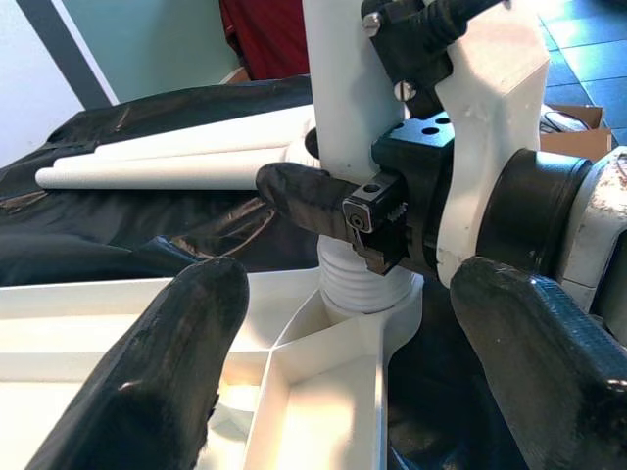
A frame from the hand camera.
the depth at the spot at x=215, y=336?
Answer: 0.081 m.
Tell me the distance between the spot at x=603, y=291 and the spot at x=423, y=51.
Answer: 0.082 m.
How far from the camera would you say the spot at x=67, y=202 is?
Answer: 0.427 m.
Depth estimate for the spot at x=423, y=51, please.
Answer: 0.110 m.
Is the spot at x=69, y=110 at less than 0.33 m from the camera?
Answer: No.
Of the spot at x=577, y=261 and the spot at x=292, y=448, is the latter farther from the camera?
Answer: Yes.
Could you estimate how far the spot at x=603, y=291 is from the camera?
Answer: 0.107 m.
